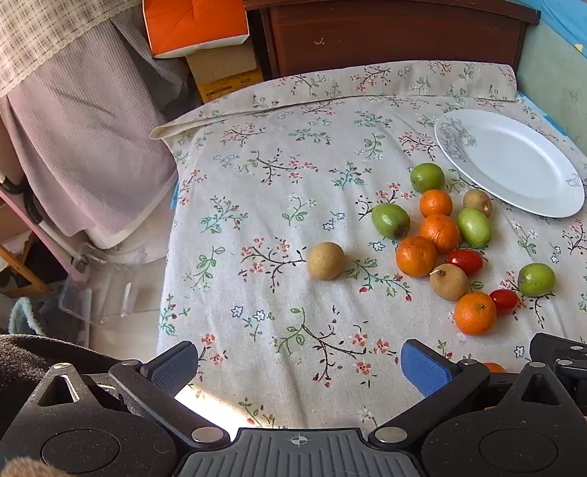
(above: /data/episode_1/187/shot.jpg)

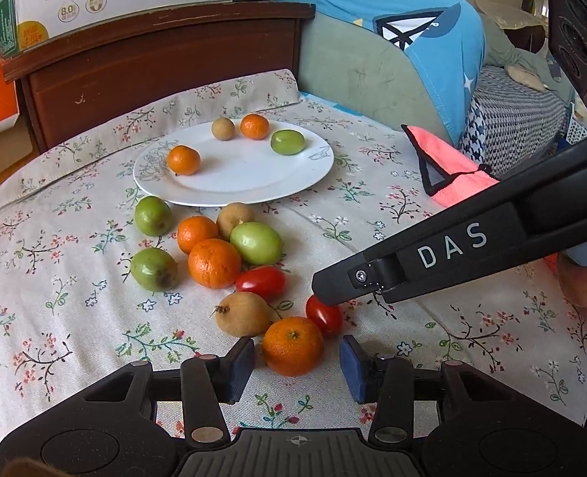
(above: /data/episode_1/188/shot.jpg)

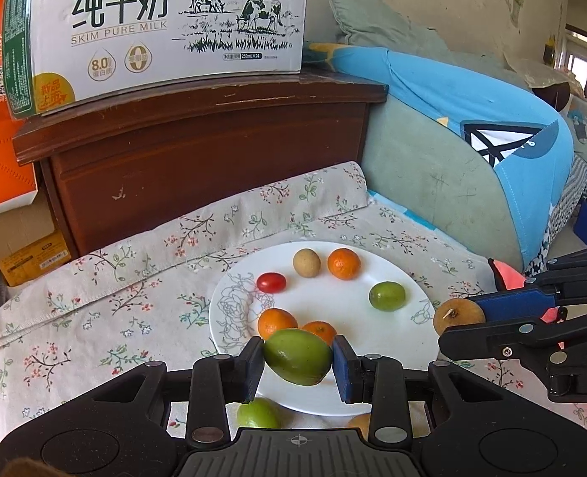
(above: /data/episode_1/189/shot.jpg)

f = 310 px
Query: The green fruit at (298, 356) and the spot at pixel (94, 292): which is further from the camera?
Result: The spot at pixel (94, 292)
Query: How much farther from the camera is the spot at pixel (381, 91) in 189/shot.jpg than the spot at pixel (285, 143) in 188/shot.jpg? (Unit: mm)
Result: 117mm
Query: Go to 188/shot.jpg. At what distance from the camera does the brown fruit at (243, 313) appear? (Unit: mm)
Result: 157mm
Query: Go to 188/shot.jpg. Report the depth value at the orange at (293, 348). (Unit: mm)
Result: 142mm
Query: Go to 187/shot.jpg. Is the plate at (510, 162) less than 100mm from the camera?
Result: No
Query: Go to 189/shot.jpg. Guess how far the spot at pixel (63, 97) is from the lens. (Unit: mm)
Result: 232mm
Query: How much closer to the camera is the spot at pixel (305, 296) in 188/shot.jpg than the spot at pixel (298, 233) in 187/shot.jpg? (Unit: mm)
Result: 75mm
